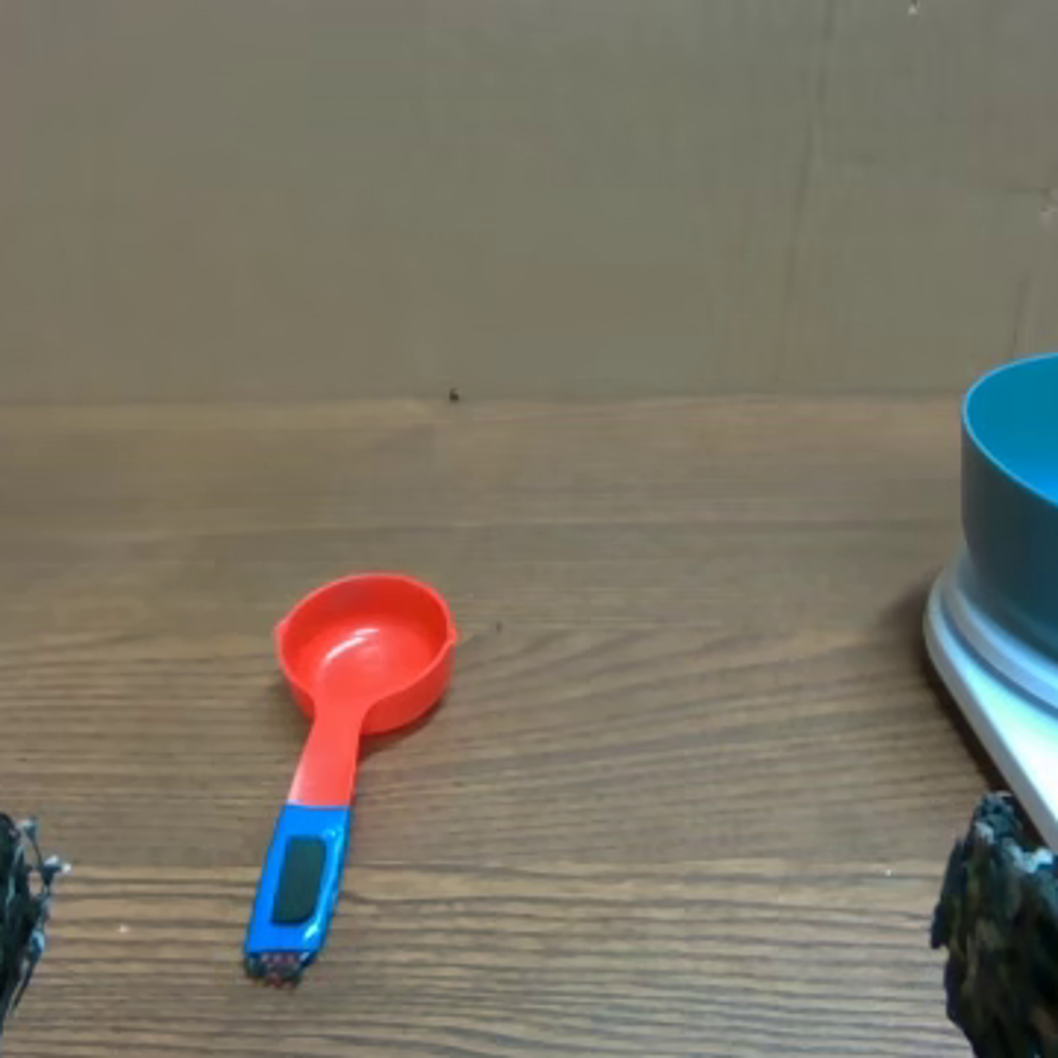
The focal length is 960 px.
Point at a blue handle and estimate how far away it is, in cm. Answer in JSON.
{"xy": [298, 891], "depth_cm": 27.3}
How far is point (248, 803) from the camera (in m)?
0.32
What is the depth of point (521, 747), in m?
0.34
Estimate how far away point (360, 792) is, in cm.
32.3
